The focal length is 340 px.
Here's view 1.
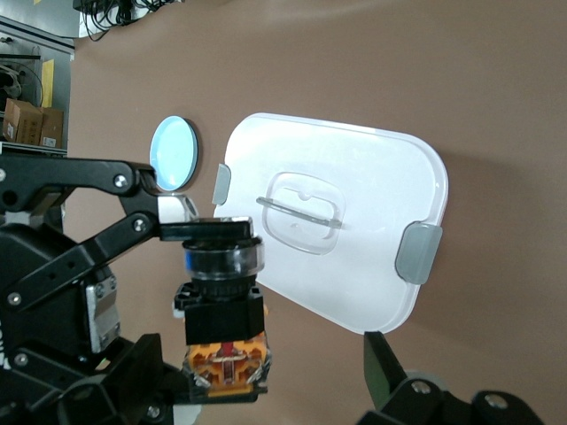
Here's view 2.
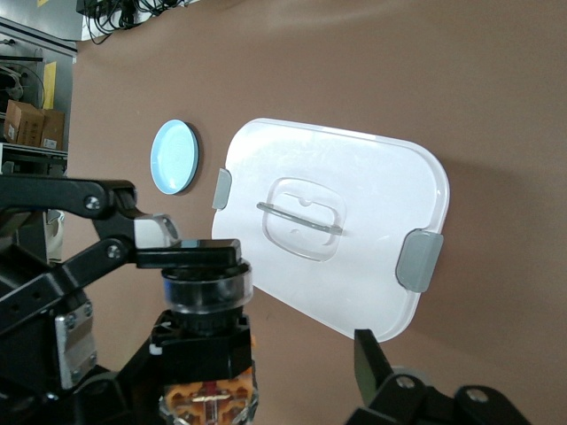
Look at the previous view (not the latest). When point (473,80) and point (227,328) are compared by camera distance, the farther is point (473,80).
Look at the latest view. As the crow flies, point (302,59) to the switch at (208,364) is 0.611 meters.
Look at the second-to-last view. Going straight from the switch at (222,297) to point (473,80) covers 0.478 meters.
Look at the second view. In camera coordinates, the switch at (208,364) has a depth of 0.134 meters.
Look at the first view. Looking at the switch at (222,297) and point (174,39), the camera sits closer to the switch at (222,297).
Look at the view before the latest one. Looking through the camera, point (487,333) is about 0.453 meters away.
